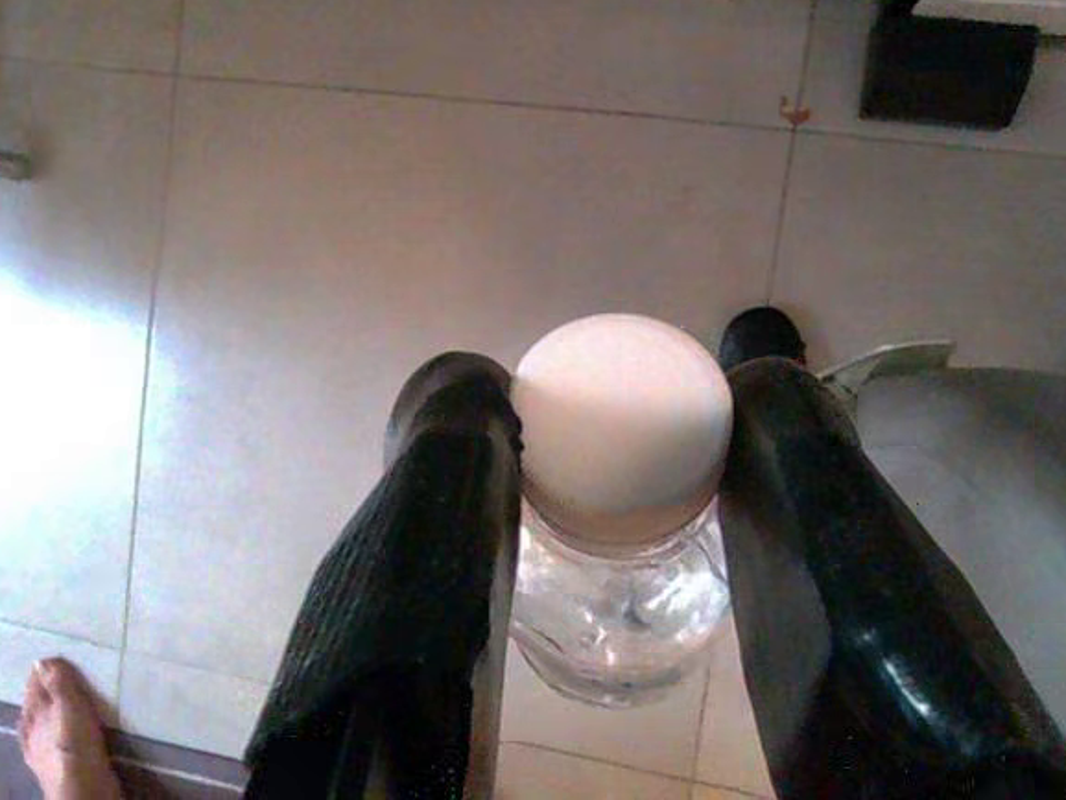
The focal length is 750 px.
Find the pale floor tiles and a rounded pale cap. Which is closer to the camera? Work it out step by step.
Pale floor tiles: pixel (379, 227), depth ~ 66.2 cm
Rounded pale cap: pixel (622, 417), depth ~ 8.8 cm
Compare the depths: 8.8 < 66.2
Answer: rounded pale cap
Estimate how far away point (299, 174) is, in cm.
67.2
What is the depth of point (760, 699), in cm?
8.0
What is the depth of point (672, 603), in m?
0.114
